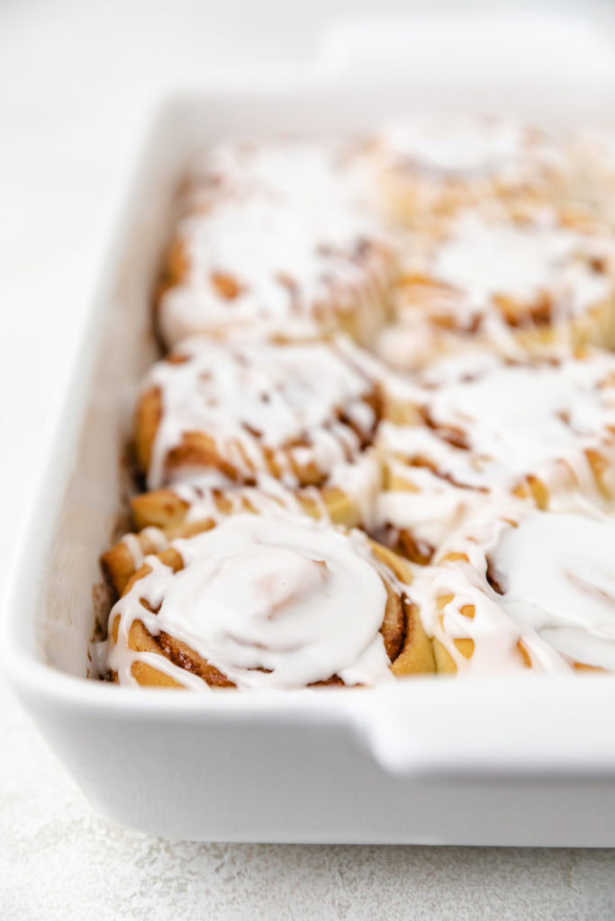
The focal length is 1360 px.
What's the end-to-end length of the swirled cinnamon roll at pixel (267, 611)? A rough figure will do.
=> 80 mm.
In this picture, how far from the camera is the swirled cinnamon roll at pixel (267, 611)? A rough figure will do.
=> 350 mm.
